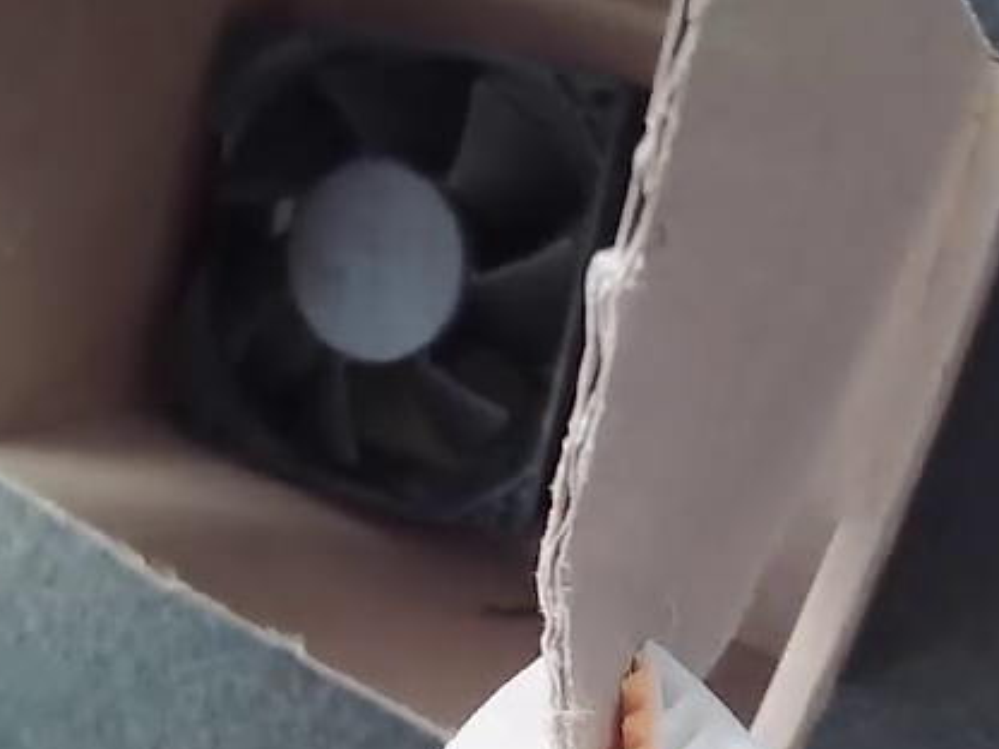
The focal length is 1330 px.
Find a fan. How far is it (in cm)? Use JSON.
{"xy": [409, 205], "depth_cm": 25.6}
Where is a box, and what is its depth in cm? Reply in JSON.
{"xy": [18, 18], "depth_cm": 21.3}
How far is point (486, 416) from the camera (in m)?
0.270
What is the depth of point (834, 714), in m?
0.275
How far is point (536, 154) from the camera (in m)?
0.257
